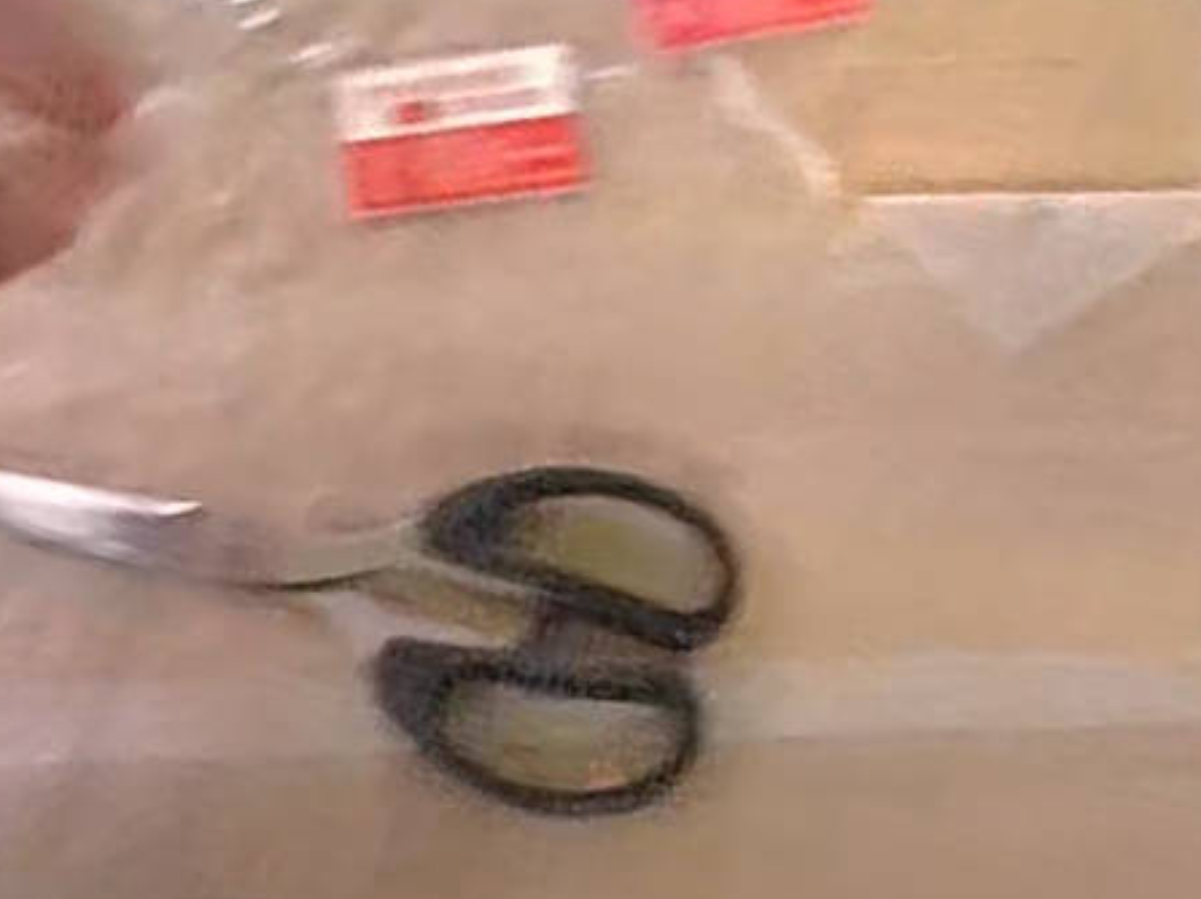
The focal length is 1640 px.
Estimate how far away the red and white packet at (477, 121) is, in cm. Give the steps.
Opposite edges: (339, 150), (583, 113)
Real span ~ 5.5 cm
Span in pixels = sqrt((583 - 339)**2 + (150 - 113)**2) = 247 px
Depth = focal length * real span / span in pixels = 1640 * 5.5 / 247 = 36.5 cm
